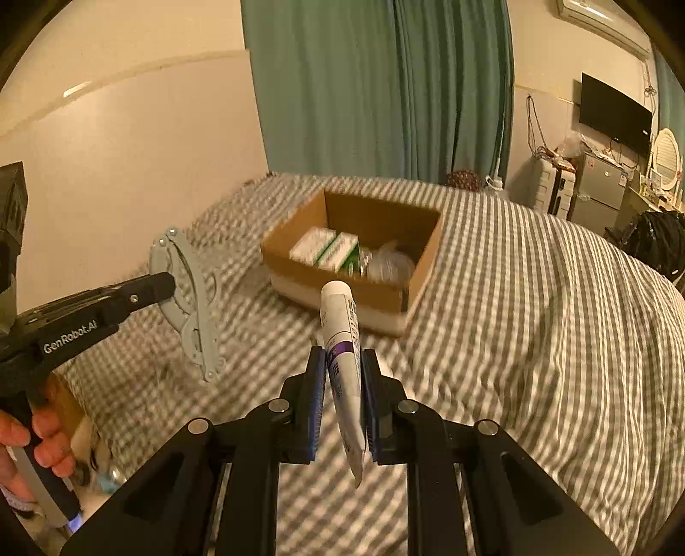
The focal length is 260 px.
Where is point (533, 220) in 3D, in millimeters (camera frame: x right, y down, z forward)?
(436, -152, 471)

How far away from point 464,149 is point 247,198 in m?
1.946

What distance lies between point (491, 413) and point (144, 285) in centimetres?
33.7

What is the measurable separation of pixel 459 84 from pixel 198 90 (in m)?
1.952

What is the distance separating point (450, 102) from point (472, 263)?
1935 mm

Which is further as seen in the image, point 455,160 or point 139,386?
point 455,160

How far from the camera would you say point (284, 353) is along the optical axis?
0.336 m

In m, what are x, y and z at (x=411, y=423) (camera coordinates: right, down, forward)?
(0.020, 0.039, 0.067)

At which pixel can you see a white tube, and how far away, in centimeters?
[343, 338], 11.1 centimeters

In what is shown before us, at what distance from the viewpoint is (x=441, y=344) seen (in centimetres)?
32.0

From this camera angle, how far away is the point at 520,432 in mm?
201

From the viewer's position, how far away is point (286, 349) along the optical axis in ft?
1.121

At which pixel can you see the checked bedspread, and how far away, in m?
[535,308], 0.321 m

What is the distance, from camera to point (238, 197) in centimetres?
68.3

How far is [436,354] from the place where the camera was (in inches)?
12.15

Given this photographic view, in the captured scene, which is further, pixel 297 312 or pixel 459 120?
pixel 459 120

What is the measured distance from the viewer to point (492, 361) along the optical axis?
29.2 cm

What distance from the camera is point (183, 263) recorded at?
0.550ft

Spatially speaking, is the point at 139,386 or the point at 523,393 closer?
the point at 523,393
